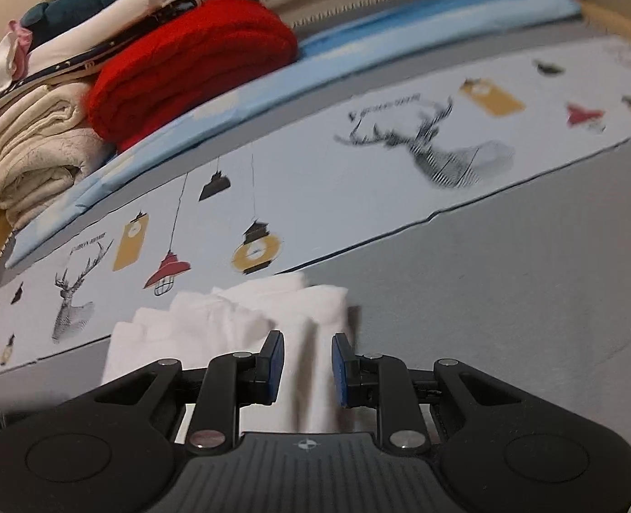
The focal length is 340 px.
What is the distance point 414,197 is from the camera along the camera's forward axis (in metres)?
0.36

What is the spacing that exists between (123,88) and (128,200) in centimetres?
33.0

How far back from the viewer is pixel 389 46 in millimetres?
624

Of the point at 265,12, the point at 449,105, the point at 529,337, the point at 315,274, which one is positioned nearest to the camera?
the point at 529,337

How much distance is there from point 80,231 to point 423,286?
73.8 cm

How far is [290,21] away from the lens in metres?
1.09

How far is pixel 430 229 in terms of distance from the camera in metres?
0.32

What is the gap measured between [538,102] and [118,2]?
1016 millimetres

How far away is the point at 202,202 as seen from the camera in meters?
0.52

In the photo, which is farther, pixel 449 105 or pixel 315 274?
pixel 449 105

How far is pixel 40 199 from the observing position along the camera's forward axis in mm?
848

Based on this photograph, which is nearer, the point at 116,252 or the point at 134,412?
the point at 134,412

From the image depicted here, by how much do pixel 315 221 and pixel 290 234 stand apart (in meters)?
0.03

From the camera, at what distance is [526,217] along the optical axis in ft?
0.94

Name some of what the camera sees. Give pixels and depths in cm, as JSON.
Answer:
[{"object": "light blue strip", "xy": [382, 37], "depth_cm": 66.0}, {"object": "red knit", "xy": [193, 59], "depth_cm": 69.2}, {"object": "grey sheet", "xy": [516, 301], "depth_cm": 24.5}]

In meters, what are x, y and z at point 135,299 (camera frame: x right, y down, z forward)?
(-0.250, 0.059, 0.424)

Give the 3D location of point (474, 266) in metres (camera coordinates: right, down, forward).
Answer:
(0.142, 0.008, 0.281)

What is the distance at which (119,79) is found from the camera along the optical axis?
2.190 ft
